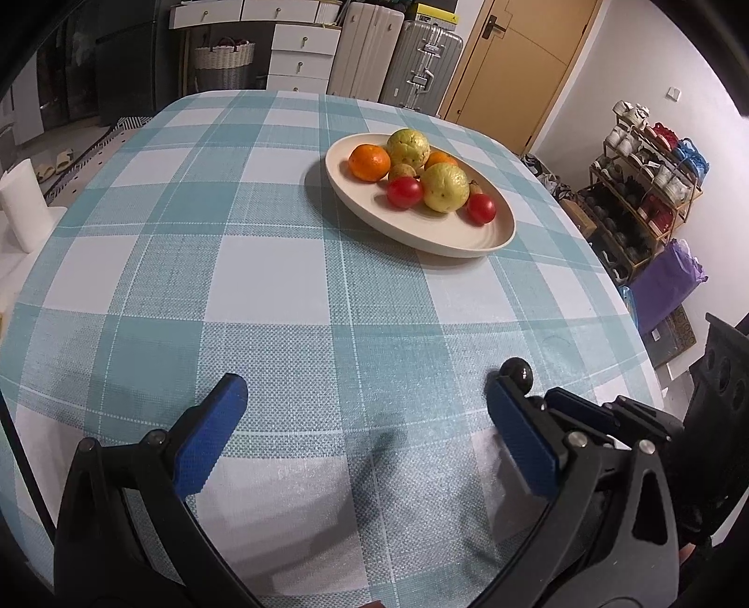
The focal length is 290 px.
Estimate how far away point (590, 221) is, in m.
1.406
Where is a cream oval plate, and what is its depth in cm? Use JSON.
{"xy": [451, 235], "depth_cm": 27.5}
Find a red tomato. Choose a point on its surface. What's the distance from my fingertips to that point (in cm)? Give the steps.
Where the fingertips would meet: pixel (366, 369), depth ≈ 13.1 cm
Red tomato: pixel (404, 193), depth ≈ 25.9 cm
Ahead = object depth − fingertip depth = 25.9 − 13.1 = 12.8 cm
Right of the fingertips ≈ 3.5 cm
Down from the fingertips ≈ -13.0 cm
Straight-line distance = √(ahead² + right² + down²) = √(12.8² + 3.5² + (-13.0)²) = 18.6 cm
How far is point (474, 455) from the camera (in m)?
0.154
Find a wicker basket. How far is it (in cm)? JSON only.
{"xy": [219, 66], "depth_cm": 112.5}
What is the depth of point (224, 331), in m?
0.163
